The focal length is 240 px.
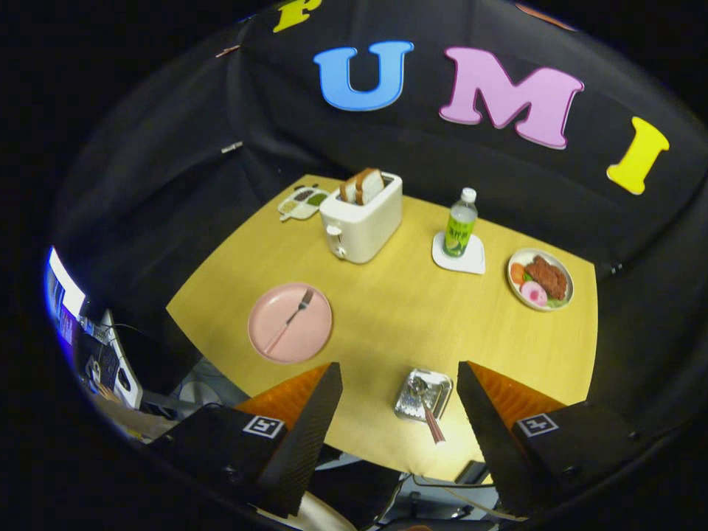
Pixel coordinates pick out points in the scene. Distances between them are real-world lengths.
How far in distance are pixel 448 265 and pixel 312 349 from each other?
0.39m

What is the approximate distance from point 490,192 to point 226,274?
854mm

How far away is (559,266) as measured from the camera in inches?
18.21

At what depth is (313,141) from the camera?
32.38 inches

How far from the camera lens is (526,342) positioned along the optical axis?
15.66 inches

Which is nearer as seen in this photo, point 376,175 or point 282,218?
point 376,175

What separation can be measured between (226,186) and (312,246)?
729 mm

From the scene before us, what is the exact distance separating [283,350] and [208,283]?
0.38m

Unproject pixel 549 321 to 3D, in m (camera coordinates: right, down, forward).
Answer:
(0.444, 0.148, 0.412)

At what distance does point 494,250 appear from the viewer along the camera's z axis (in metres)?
0.58

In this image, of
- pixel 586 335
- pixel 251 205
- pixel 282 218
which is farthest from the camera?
pixel 251 205

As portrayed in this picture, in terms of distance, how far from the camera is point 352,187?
0.53 metres

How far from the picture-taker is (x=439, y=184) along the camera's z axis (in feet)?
2.33

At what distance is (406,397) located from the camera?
14.41 inches

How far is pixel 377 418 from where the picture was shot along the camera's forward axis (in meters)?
0.36

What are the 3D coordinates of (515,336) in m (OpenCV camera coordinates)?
(0.340, 0.177, 0.415)

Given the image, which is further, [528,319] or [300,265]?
[300,265]

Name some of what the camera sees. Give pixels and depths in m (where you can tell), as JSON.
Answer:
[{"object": "wire cutlery holder", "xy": [412, 402]}, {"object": "food plate", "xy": [541, 280], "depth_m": 0.448}, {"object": "bottle", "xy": [461, 225], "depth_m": 0.476}, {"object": "pink plate", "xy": [309, 335], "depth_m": 0.496}, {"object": "yellow desk", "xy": [397, 324], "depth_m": 0.493}, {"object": "toaster", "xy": [362, 221], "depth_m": 0.497}]
